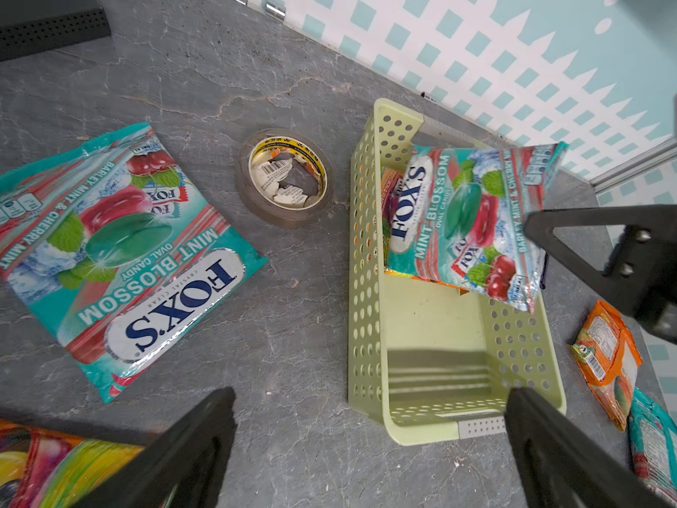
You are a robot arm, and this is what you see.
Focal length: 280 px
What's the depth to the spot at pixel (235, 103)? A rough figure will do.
13 inches.

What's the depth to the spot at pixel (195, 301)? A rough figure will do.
9 inches.

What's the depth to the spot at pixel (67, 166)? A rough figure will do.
9 inches.

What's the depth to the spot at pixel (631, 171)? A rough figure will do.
25 inches.

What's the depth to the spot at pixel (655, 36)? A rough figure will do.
15 inches.

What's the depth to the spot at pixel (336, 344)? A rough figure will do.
11 inches.

